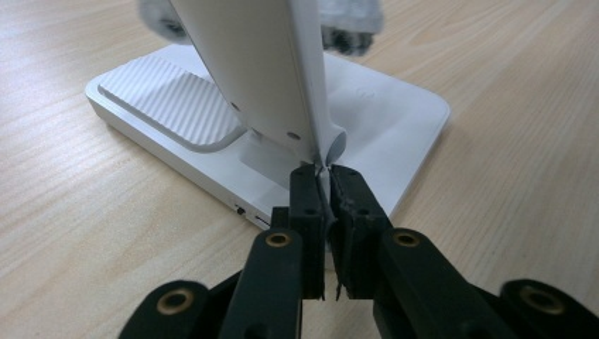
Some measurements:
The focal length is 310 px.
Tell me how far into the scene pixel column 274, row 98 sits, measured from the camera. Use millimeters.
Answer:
80
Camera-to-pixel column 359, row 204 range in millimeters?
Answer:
81
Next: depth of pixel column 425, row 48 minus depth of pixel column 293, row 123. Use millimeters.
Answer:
150
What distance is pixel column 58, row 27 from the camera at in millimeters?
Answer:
245
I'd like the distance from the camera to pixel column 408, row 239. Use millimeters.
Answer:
71
